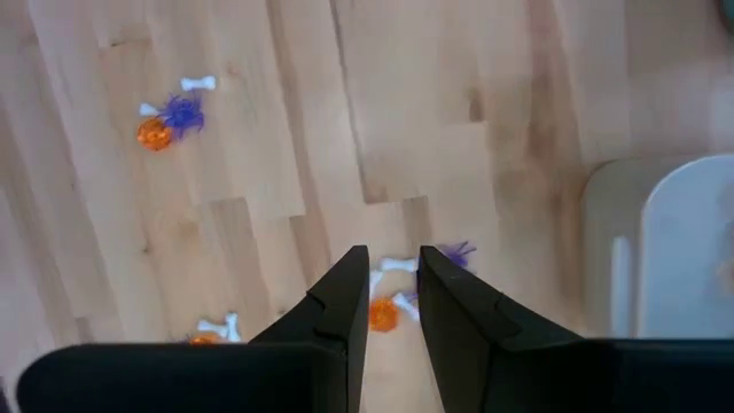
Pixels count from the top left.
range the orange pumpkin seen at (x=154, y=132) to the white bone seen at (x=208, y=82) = 5.5 centimetres
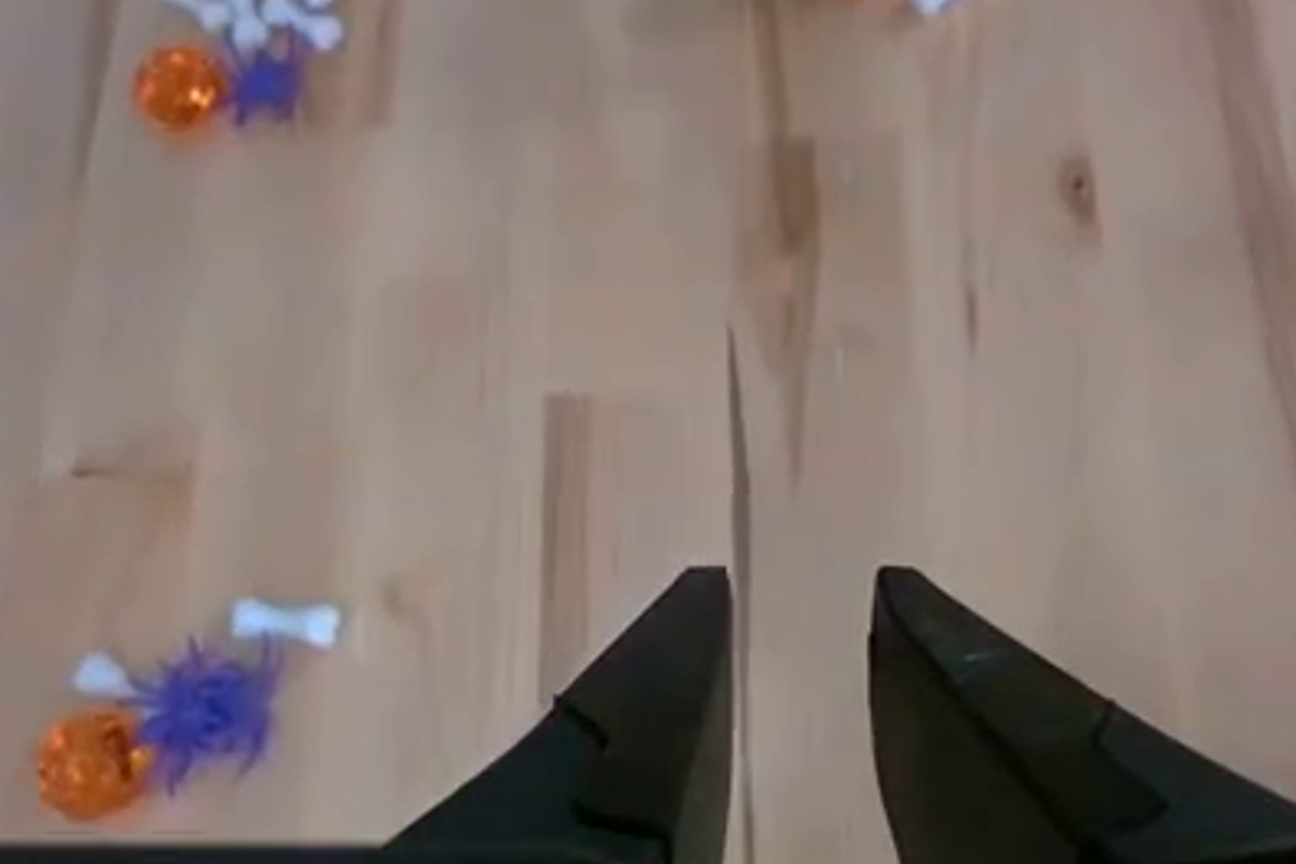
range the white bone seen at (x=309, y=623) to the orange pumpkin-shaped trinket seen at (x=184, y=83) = 15.4 centimetres
